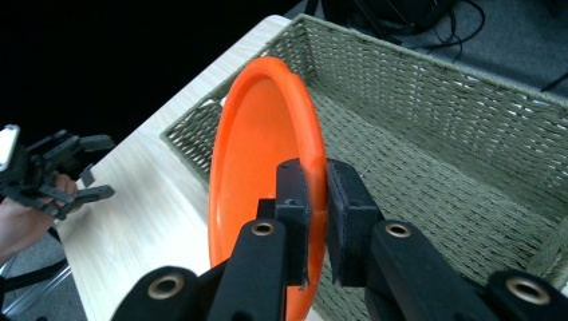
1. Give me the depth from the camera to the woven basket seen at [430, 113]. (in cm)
35.4 centimeters
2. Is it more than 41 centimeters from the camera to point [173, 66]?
Yes
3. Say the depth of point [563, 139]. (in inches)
10.1 inches
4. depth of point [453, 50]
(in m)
1.424 meters
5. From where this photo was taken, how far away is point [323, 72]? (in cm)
47.0 centimeters
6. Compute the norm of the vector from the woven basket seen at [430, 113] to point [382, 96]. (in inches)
2.8 inches
